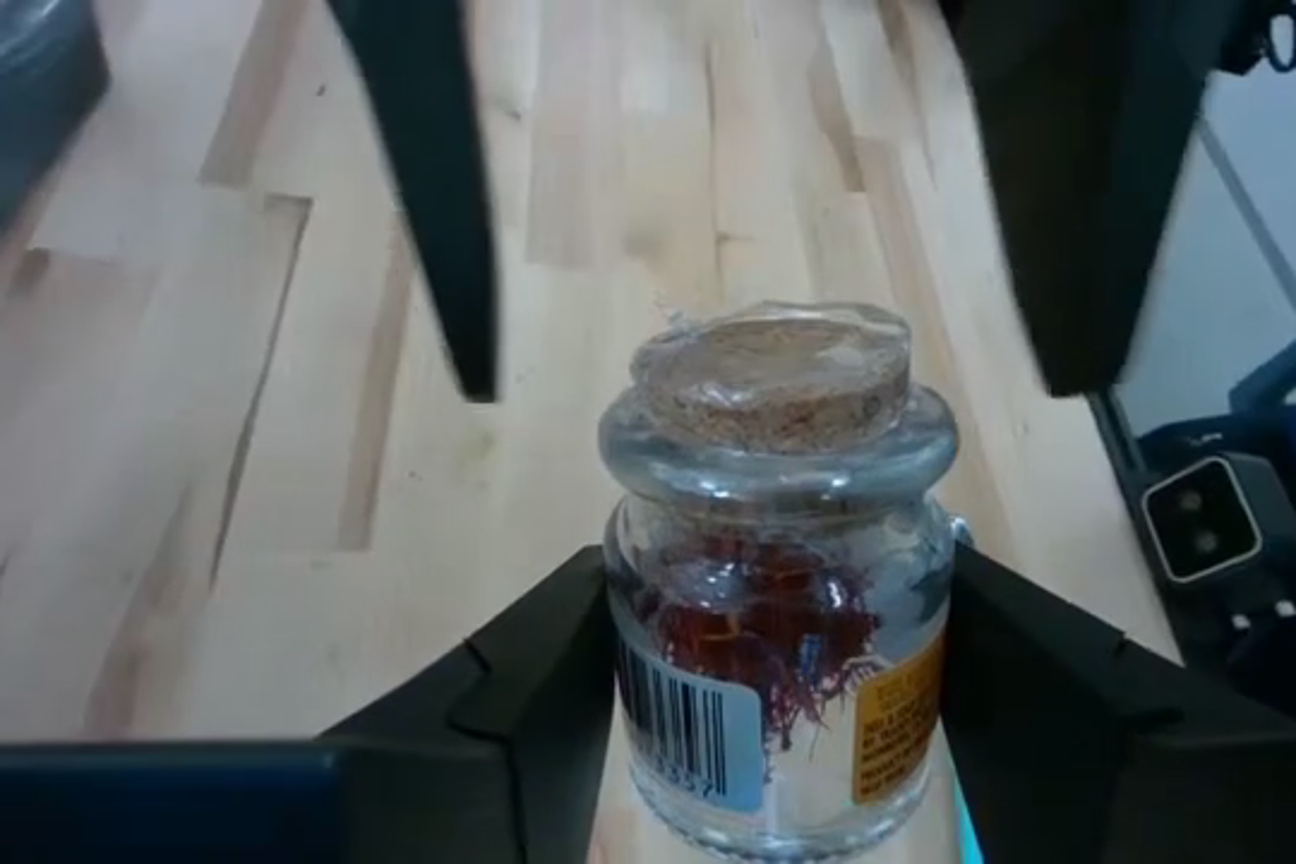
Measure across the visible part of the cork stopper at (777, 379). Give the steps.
Actual size: about 2.7 cm
Opposite edges: (634, 379), (908, 379)
Size in the image = 908 - 634 = 274 px
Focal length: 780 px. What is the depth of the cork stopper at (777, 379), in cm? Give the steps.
Depth = focal length * actual size / size in the image = 780 * 2.7 / 274 = 7.7 cm
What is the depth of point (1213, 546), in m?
0.305
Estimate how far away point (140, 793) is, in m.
0.036
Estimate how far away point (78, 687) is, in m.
0.216
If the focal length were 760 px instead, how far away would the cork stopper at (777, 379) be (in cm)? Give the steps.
Depth = focal length * actual size / size in the image = 760 * 2.7 / 274 = 7.5 cm
